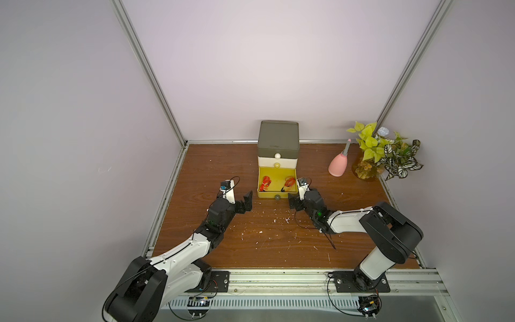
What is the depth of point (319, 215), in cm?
72.5
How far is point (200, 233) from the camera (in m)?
0.625
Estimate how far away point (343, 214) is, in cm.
62.1
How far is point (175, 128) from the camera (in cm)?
115.4
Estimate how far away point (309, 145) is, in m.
1.228
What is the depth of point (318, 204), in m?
0.713
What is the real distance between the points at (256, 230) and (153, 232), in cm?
50.2
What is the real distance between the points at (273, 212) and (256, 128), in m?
0.432
